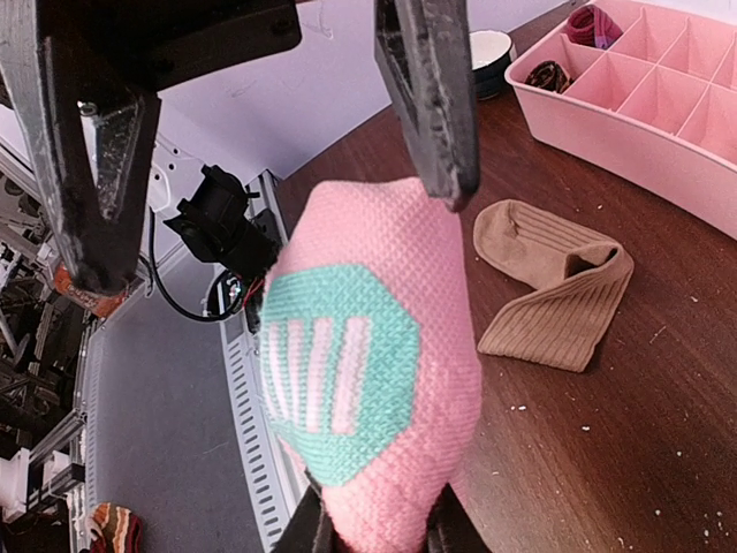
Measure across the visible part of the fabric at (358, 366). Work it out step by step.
Real span ~ 4.6 cm
Opposite edges: (261, 371), (477, 362)
Apparent span = sqrt((477 - 261)**2 + (371 - 362)**2) = 216 px
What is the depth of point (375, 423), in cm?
6.7
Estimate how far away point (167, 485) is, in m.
0.371
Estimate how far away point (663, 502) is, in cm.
17.5
